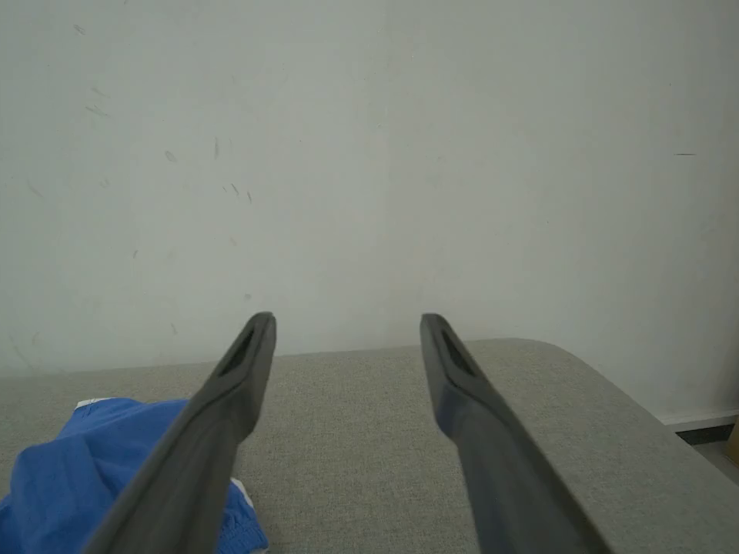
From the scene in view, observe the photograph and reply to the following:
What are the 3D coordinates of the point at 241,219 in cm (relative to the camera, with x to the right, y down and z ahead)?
(-18.3, -8.2, 53.2)

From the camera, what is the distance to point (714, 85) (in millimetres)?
522

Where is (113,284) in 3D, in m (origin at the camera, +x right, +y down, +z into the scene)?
(-0.388, 0.011, 0.551)

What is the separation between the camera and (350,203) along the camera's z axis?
1.769ft

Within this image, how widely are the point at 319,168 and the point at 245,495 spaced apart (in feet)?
1.300

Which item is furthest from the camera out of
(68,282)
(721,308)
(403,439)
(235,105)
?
(721,308)

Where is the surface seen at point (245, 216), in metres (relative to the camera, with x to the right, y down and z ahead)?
(-0.177, -0.086, 0.531)

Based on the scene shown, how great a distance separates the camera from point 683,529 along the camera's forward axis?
0.257 metres

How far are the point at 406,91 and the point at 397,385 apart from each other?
0.367 m

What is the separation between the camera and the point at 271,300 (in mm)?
586

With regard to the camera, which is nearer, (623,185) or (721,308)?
(623,185)

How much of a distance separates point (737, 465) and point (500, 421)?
962mm

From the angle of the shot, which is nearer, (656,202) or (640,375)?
(656,202)

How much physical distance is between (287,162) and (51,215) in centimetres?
34.4

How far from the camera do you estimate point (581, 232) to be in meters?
0.590

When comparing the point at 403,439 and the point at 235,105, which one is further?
the point at 235,105

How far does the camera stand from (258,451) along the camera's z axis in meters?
0.314

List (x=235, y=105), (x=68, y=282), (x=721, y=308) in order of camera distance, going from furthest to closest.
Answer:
1. (x=721, y=308)
2. (x=68, y=282)
3. (x=235, y=105)

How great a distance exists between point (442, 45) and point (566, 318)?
1.527 ft

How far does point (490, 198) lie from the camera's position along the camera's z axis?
0.556 metres

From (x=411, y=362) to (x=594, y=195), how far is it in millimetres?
375

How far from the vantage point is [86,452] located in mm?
204

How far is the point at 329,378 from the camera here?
0.425 metres
